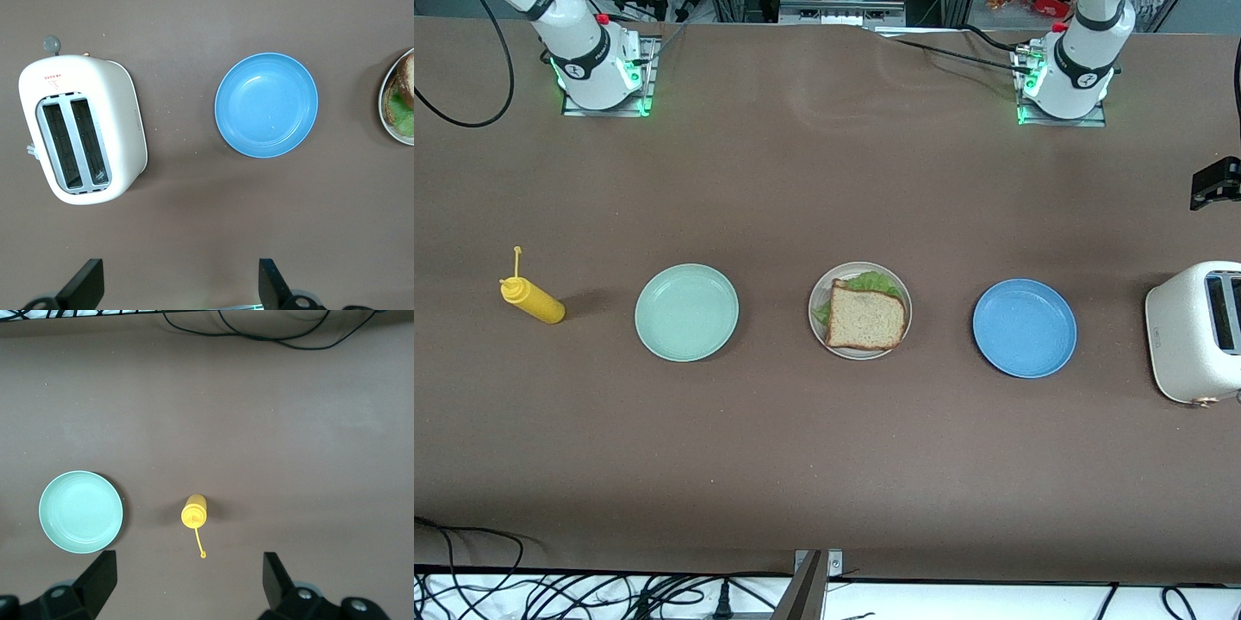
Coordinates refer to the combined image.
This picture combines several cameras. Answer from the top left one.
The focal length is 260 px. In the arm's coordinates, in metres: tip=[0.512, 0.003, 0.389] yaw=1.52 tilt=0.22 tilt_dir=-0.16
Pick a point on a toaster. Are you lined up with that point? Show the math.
Toaster: pixel (81, 128)
Going straight down, the gripper lands at: (197, 136)
Gap right in the image ≈ -0.172 m
Gap up in the image ≈ 0.045 m
Image right, in the arm's axes = (cos(yaw), sin(yaw)) = (cos(1.52), sin(1.52)) = (0.051, 0.999)
Image up, in the arm's axes = (-sin(yaw), cos(yaw)) = (-0.999, 0.051)
Move = gap right × image right + gap up × image up = -0.172 × (0.051, 0.999) + 0.045 × (-0.999, 0.051) = (-0.054, -0.170) m
Target = tip + move = (0.512, 0.003) + (-0.054, -0.170) = (0.458, -0.167) m
Distance to move = √((-0.054)² + (-0.170)²) = 0.178 m
Lined up (within 0.02 m)? 0.178 ≥ 0.02, so no
